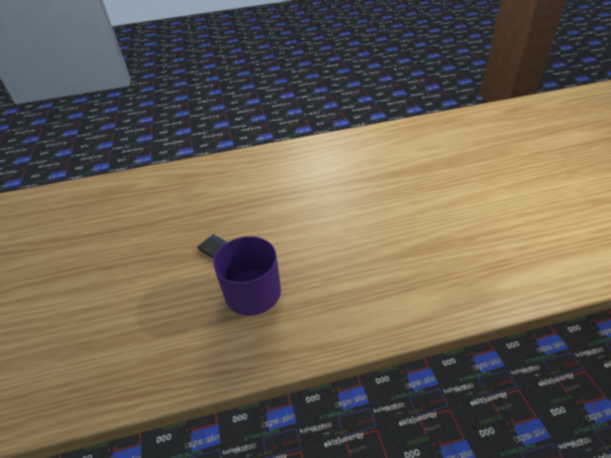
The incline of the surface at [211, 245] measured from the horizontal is 0 deg.
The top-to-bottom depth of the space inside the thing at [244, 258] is 7.4 centimetres.
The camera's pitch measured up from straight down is 47 deg.
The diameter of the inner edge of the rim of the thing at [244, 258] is 8.9 centimetres.
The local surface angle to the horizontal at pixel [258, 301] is 89 deg.
